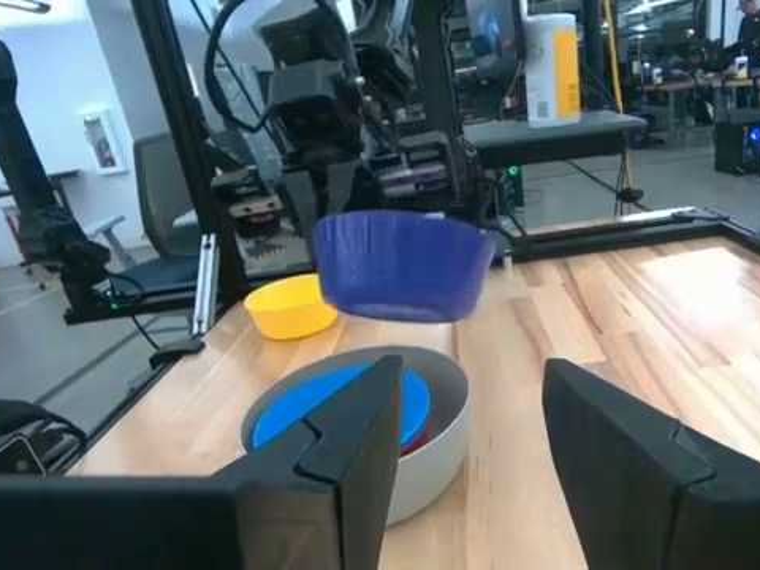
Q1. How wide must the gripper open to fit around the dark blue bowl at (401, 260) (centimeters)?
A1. About 6 cm.

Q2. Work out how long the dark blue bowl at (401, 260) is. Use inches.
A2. Probably 4 in.

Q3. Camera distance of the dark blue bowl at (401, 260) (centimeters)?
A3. Roughly 26 cm.

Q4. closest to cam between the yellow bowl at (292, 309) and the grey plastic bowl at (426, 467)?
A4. Looks like the grey plastic bowl.

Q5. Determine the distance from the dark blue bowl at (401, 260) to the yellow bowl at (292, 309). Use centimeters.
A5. 37 cm or so.

